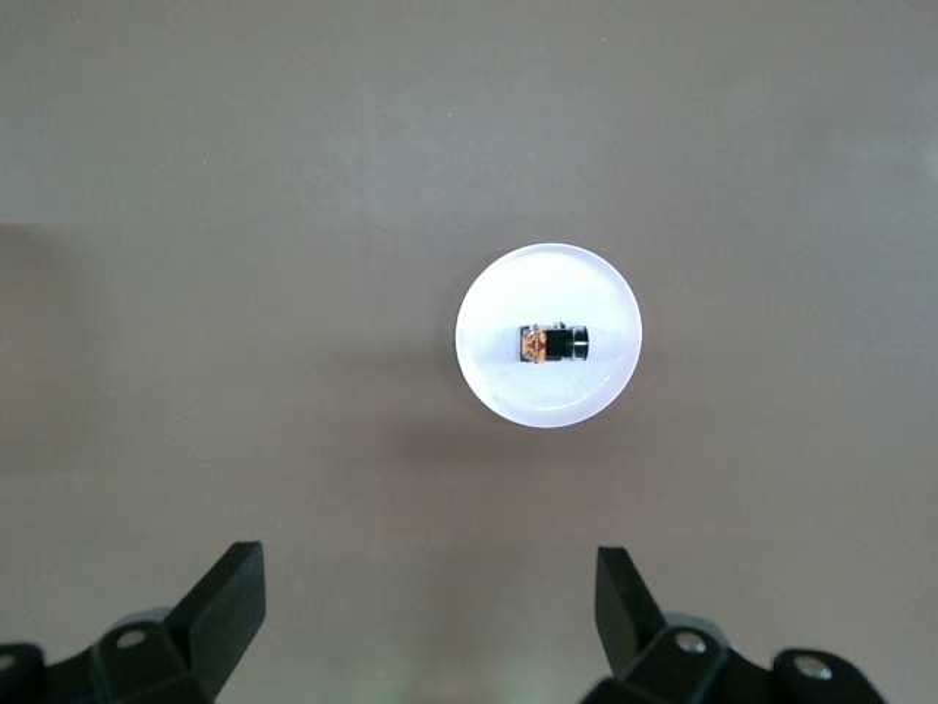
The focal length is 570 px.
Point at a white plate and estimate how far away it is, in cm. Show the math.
Location: (543, 285)
Edge pixels: (456, 335), (641, 335)
Size in pixels = 641 - 456 = 185 px
Actual size ≈ 18.4 cm
Distance = focal length × actual size / size in pixels = 570 × 18.4 / 185 = 56.7 cm
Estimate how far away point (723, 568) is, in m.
0.632
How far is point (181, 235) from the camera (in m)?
0.557
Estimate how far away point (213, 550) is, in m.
0.620
